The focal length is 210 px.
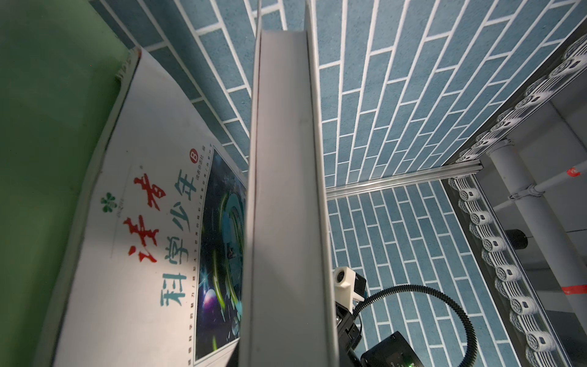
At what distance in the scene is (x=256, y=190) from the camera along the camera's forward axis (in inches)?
3.17

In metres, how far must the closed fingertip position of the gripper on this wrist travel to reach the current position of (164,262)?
0.08

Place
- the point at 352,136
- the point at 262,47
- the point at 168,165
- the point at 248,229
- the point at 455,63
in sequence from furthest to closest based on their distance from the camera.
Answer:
the point at 352,136 → the point at 455,63 → the point at 168,165 → the point at 262,47 → the point at 248,229

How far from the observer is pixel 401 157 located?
631mm

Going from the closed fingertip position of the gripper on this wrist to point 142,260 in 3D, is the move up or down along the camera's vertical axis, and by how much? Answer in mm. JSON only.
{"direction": "up", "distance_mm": 22}

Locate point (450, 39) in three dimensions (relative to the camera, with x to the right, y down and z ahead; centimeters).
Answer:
(25.8, -23.7, 32.1)

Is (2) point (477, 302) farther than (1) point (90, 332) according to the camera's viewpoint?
Yes

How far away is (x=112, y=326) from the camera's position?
8.9cm

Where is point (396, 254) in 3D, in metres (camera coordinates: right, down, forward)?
(0.362, 0.164, 0.672)

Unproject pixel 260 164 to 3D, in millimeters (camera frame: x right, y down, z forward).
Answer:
(-11, -14, 84)

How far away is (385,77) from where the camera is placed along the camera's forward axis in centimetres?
37.0

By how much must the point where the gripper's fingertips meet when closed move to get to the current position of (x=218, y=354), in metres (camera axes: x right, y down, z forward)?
(-0.053, 0.063, 0.069)

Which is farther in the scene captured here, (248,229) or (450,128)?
(450,128)

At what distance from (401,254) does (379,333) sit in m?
0.23

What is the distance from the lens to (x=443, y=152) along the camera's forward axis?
2.054 feet

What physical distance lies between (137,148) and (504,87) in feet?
2.08

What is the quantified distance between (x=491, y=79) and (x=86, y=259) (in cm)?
61.8

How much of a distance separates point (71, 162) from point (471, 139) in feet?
2.62

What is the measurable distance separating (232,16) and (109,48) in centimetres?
20.6

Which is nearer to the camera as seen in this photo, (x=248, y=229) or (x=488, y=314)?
(x=248, y=229)

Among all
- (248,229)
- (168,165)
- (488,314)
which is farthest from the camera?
(488,314)

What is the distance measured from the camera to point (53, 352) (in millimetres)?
70

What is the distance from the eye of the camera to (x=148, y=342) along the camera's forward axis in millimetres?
105

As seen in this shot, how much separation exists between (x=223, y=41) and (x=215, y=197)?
0.23 m

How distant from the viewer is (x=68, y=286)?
0.257 ft

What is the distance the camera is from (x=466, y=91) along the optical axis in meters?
0.42

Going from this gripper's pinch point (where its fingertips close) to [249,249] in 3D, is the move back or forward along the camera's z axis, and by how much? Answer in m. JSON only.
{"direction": "back", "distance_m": 0.021}
